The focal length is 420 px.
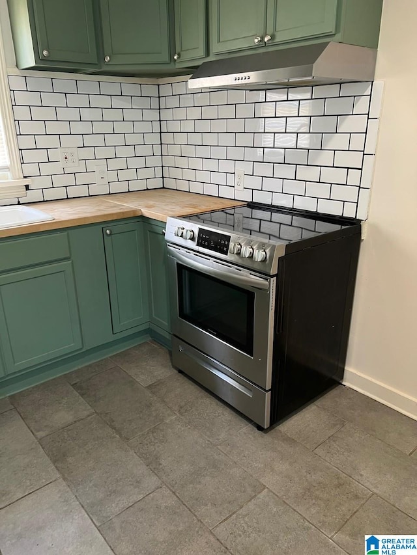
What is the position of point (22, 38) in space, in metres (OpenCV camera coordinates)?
(-1.03, -1.33, 2.32)

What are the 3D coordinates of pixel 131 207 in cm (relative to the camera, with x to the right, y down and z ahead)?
(-46, -42, 252)

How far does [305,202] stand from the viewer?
2.32 metres

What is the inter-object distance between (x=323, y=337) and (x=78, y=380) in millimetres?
1412

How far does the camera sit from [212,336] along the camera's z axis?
2.14m

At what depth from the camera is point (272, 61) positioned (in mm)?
1784

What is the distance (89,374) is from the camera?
2.51m

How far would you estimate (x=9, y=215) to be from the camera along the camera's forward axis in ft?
8.28

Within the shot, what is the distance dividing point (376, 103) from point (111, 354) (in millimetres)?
2068

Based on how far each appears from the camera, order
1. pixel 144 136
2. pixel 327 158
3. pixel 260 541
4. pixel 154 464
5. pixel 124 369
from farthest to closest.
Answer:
pixel 144 136 → pixel 124 369 → pixel 327 158 → pixel 154 464 → pixel 260 541

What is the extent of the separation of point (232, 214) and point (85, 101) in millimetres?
1325

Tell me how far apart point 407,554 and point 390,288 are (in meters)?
1.12

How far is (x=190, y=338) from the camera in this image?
2299 millimetres

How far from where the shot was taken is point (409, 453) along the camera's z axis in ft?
6.12

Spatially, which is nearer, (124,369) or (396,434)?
(396,434)

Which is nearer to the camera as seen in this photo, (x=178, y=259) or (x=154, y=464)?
(x=154, y=464)

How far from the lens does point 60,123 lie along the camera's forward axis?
271 centimetres

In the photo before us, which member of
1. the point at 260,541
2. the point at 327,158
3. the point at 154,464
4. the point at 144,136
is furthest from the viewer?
the point at 144,136

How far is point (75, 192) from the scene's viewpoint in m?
2.90

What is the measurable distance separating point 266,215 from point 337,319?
26.8 inches

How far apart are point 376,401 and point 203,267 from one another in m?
1.18

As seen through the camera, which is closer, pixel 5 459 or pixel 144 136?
pixel 5 459

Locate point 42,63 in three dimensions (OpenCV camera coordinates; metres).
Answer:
(-0.92, -1.18, 2.31)
